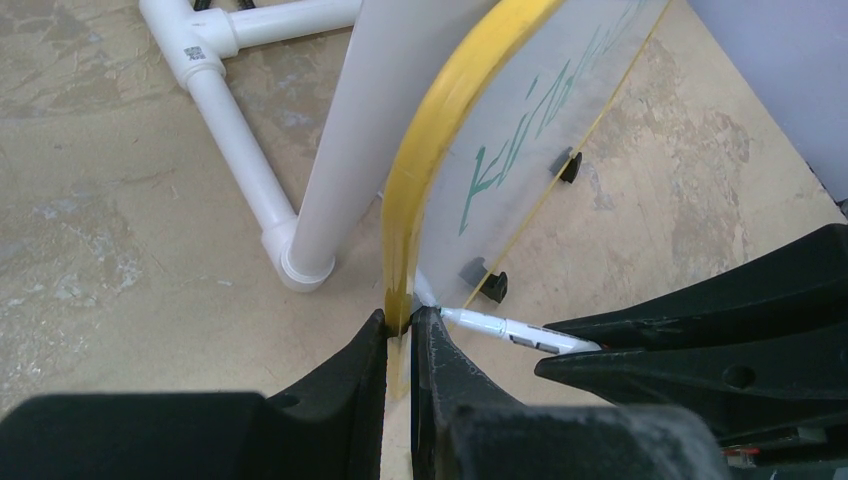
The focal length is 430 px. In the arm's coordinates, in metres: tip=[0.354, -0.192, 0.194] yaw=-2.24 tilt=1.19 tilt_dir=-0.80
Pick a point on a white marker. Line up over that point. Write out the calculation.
White marker: at (516, 332)
Where the gripper would land: (339, 352)
Offset right in the picture ~ 0.057 m
Offset up in the picture ~ -0.001 m
Picture right, in the arm's axes = (cos(yaw), sin(yaw)) = (cos(-2.24), sin(-2.24)) = (-0.620, -0.784)
Picture up, in the arm's axes = (-sin(yaw), cos(yaw)) = (0.784, -0.620)
Move = offset right * picture right + offset up * picture up = 0.057 * (-0.620, -0.784) + (-0.001) * (0.784, -0.620) = (-0.036, -0.044) m
New position = tip + move = (0.354, -0.192) + (-0.036, -0.044) = (0.318, -0.236) m
Distance to move = sqrt((-0.036)**2 + (-0.044)**2) = 0.057 m
Already lined up (within 0.02 m)? 0.057 >= 0.02, so no
